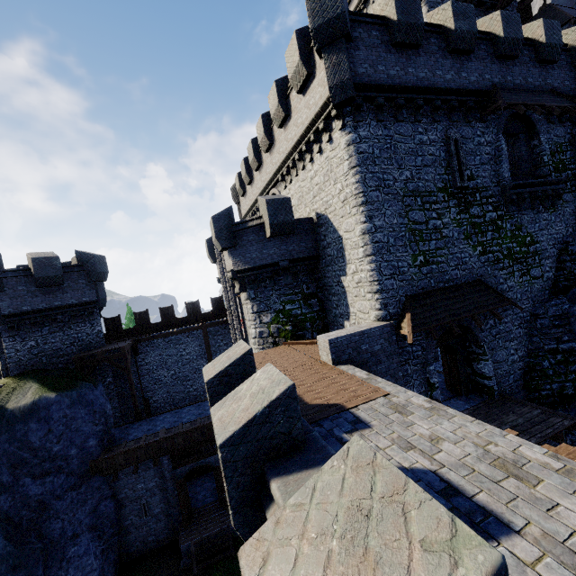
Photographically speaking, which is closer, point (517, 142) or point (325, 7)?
point (325, 7)

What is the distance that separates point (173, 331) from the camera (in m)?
22.8

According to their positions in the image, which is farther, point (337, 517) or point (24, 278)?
point (24, 278)

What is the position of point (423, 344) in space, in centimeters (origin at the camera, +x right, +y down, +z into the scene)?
(578, 240, 1229)

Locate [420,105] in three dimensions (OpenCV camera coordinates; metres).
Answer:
(5.61, -7.71, 12.18)

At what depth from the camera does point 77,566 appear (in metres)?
13.3

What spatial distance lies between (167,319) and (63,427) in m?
10.0

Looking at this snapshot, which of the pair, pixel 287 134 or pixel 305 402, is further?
pixel 287 134

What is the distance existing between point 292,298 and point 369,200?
21.4 ft

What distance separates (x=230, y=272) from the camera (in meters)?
16.3

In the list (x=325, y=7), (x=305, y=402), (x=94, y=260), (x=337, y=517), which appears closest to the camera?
(x=337, y=517)

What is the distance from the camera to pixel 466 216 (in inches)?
523

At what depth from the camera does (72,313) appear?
18719 millimetres

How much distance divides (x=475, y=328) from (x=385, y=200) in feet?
23.6

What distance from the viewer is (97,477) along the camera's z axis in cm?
1495

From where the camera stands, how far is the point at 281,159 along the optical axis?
17328 mm

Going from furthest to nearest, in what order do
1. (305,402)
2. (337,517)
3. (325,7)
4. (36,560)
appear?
1. (36,560)
2. (325,7)
3. (305,402)
4. (337,517)

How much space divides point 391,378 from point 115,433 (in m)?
16.9

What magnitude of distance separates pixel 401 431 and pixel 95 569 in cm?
1718

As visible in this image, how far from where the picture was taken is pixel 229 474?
389cm

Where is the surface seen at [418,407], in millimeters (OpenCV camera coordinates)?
(3059, 2805, 6773)

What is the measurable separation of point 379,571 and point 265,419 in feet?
8.51

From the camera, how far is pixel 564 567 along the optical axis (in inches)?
121
